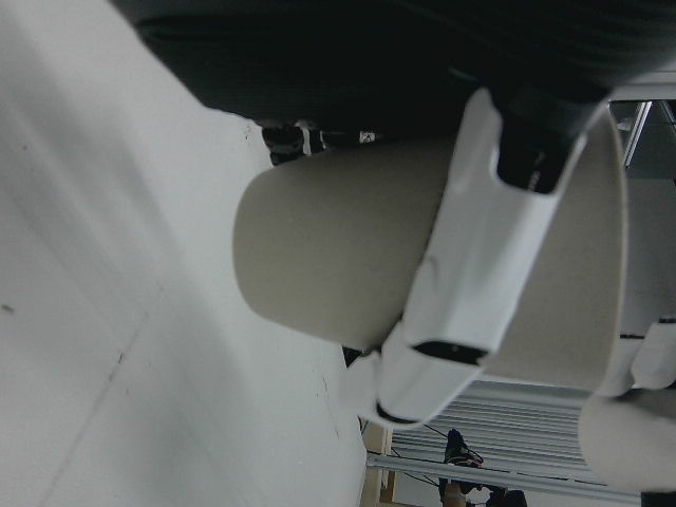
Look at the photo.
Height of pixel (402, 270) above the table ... 20 centimetres
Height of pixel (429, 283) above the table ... 21 centimetres
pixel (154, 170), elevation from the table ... 0 centimetres
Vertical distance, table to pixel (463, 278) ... 22 centimetres
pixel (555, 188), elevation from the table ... 23 centimetres
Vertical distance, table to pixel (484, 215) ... 22 centimetres
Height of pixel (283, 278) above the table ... 17 centimetres
